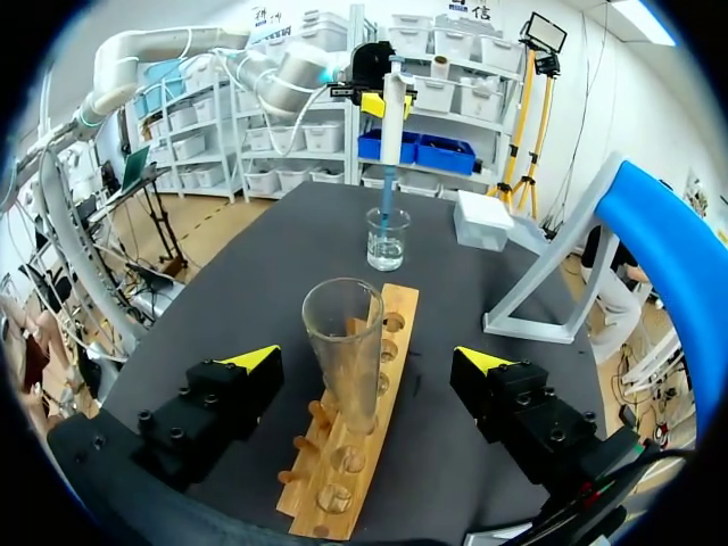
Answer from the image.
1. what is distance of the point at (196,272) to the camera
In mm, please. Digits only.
1413
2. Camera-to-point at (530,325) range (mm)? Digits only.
279
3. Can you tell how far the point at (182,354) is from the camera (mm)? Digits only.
235
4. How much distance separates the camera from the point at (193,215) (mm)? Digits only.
2100
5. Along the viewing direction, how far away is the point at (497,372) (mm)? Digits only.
75
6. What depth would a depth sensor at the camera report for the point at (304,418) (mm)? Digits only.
203
